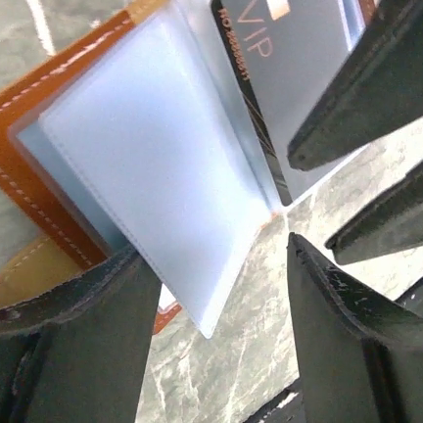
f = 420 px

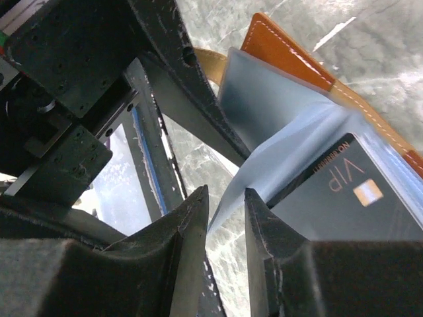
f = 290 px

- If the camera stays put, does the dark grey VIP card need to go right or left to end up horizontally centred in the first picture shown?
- Left.
